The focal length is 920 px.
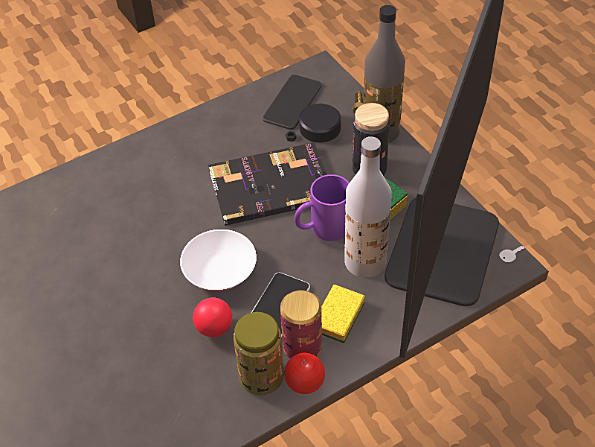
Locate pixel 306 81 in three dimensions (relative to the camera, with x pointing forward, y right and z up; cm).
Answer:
(197.4, 2.0, 30.3)

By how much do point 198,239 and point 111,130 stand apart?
152.3cm

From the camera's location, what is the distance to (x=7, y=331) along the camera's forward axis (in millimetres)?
1597

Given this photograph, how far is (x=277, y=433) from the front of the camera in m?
1.483

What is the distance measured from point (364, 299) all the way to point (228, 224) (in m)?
0.309

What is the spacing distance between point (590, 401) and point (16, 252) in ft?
4.962

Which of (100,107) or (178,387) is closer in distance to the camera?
(178,387)

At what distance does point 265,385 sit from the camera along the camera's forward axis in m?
1.475

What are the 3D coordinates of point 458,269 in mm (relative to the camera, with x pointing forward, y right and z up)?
(1643, 287, -81)

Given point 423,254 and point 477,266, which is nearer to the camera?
point 423,254

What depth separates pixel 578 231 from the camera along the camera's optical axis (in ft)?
9.063

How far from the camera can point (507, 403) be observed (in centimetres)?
240.4

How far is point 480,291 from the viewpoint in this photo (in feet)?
5.288

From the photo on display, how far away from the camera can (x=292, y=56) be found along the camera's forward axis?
10.865 feet

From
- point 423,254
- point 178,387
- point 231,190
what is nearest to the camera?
point 423,254

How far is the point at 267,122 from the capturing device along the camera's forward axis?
6.252 ft

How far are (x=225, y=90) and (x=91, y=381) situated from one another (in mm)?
1827

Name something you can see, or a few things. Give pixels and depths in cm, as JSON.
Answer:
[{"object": "jar", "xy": [372, 126], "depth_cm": 168.2}, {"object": "bottle", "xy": [367, 214], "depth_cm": 151.6}]
